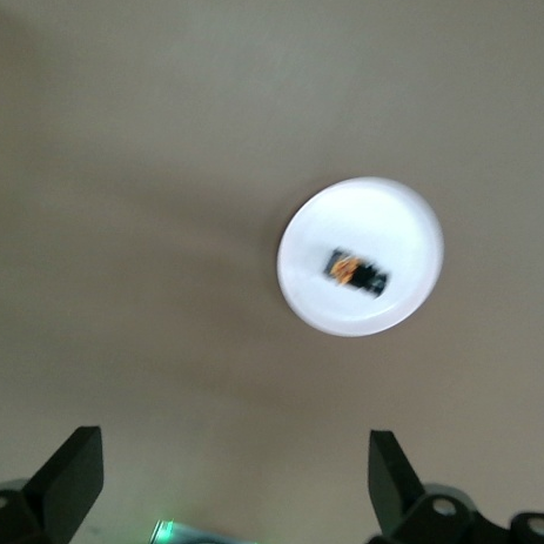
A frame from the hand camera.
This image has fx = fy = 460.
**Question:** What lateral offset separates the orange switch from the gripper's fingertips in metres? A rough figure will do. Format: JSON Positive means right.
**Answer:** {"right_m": 0.12}

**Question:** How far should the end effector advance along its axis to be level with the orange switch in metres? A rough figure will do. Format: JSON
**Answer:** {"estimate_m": 0.37}

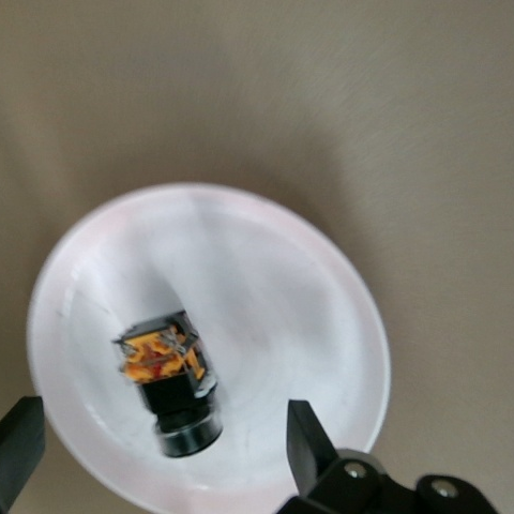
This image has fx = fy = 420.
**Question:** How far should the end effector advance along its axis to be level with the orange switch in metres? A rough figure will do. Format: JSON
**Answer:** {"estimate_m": 0.03}

